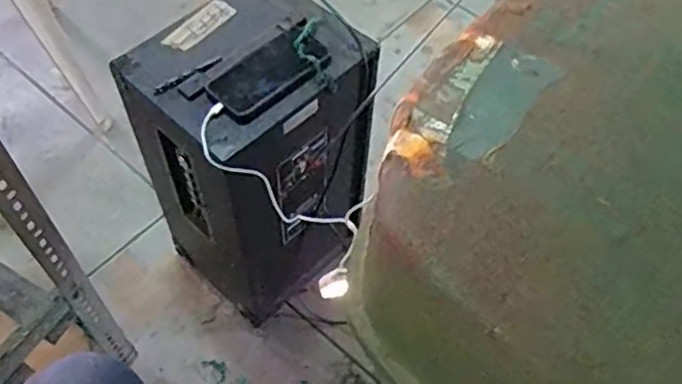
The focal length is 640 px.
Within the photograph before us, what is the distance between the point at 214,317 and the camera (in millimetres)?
1226

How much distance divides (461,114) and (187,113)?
0.694m

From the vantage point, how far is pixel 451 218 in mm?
176

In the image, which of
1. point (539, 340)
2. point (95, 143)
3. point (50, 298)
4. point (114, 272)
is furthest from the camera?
point (95, 143)

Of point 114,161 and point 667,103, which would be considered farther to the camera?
point 114,161

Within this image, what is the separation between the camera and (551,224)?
17.2 cm

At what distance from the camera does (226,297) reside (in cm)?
125.0

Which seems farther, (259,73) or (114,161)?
(114,161)

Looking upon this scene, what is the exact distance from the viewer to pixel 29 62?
158.7 centimetres

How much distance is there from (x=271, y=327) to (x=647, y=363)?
42.79 inches

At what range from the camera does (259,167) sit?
2.715ft

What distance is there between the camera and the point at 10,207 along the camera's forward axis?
2.088 ft

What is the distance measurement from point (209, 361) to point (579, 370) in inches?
42.95

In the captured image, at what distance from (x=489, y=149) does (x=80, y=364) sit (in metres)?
0.565

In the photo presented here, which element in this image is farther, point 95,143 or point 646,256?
point 95,143

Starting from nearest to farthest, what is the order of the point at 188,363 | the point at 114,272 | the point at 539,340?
the point at 539,340
the point at 188,363
the point at 114,272

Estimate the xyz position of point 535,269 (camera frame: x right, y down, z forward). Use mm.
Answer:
(50, 20, 167)

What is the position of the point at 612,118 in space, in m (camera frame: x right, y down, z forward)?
(0.077, -0.020, 0.190)

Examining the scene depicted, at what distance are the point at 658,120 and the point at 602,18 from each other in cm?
4.6

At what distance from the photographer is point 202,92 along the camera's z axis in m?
0.854

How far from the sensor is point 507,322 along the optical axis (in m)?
0.163

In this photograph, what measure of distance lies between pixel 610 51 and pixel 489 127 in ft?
0.165

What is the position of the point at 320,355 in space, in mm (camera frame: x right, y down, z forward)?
(-39, 306, 1172)
